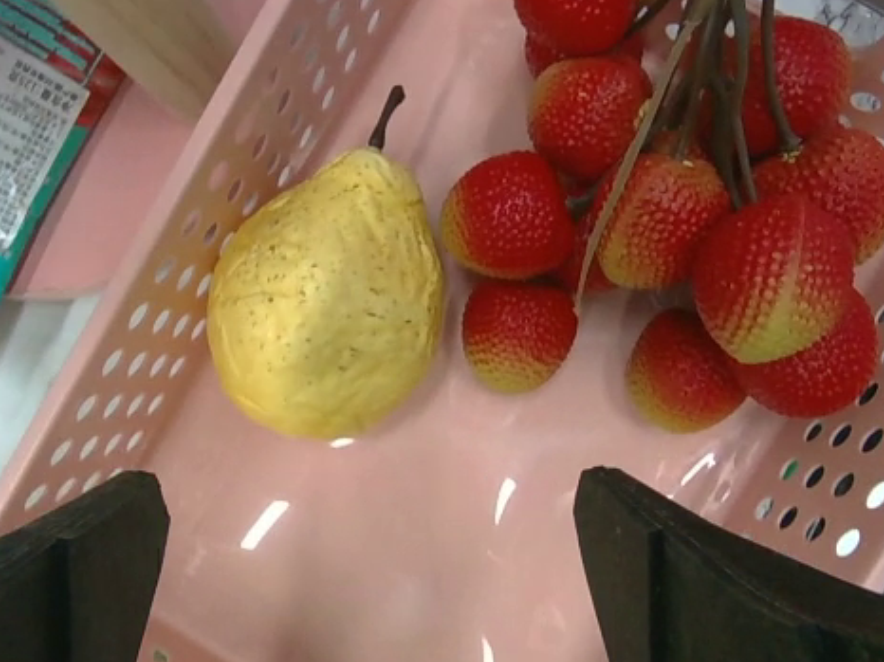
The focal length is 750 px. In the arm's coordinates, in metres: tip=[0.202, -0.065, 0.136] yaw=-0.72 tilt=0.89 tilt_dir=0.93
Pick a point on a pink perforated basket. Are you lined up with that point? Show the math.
Pink perforated basket: at (372, 636)
Where the gripper would land if lowered vertically: (419, 451)
Gap right in the image ~ -0.017 m
Gap up in the image ~ -0.067 m
Image right, in the arm's axes = (cos(yaw), sin(yaw)) = (cos(-0.72), sin(-0.72)) = (0.752, -0.659)
Image up, in the arm's axes = (-sin(yaw), cos(yaw)) = (0.659, 0.752)
Move = gap right * image right + gap up * image up = -0.017 * (0.752, -0.659) + (-0.067) * (0.659, 0.752) = (-0.057, -0.039) m
New position = tip + move = (0.202, -0.065) + (-0.057, -0.039) = (0.145, -0.104) m
Length of the move = sqrt((-0.057)**2 + (-0.039)**2) = 0.069 m
Lined up (within 0.02 m)? 0.069 >= 0.02, so no
